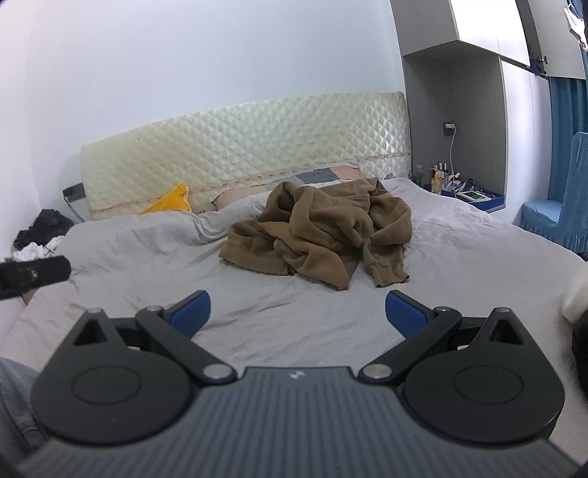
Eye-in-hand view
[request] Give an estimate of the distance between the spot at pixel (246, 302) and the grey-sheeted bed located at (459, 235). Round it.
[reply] around 65 centimeters
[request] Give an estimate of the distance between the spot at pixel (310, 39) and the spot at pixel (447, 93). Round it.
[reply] around 91 centimeters
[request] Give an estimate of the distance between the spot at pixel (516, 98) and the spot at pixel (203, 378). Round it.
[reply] around 178 centimeters
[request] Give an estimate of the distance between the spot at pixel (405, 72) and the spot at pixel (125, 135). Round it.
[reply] around 156 centimeters
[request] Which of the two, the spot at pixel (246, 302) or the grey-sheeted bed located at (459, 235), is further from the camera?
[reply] the grey-sheeted bed located at (459, 235)
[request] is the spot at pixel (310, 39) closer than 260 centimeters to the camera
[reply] yes
